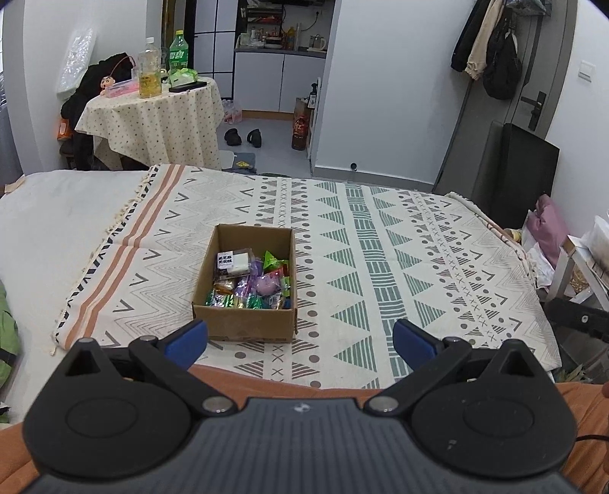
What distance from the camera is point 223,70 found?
8.858 ft

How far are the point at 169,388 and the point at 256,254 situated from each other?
0.510 metres

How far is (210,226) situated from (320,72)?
96.15 inches

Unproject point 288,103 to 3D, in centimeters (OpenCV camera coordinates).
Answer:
(-12.5, -153.7, 259.8)

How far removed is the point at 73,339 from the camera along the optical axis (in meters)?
0.369

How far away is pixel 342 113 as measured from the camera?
1.580 m

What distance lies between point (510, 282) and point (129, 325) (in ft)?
2.937

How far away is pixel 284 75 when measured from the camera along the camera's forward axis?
2.391m

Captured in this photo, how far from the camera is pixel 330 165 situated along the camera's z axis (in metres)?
1.844

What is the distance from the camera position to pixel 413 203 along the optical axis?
85.8 centimetres

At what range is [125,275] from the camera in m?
0.529

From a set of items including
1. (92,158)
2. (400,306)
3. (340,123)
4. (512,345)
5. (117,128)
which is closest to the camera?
(512,345)

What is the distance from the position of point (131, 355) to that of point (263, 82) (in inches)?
116.52

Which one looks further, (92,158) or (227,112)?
(227,112)

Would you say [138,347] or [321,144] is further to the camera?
[321,144]

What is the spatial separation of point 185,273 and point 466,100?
190.3 cm

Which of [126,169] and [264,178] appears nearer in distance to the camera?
[264,178]

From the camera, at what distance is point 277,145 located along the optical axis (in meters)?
2.184

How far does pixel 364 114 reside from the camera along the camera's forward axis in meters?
1.585

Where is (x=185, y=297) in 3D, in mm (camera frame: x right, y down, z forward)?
(-219, 83, 504)

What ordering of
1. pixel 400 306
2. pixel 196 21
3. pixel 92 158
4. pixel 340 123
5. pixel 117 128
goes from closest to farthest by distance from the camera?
pixel 400 306, pixel 117 128, pixel 92 158, pixel 340 123, pixel 196 21

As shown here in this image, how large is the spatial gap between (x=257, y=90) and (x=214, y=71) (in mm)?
770

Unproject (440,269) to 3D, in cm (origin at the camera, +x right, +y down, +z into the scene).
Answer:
(34.8, 3.9, 64.6)
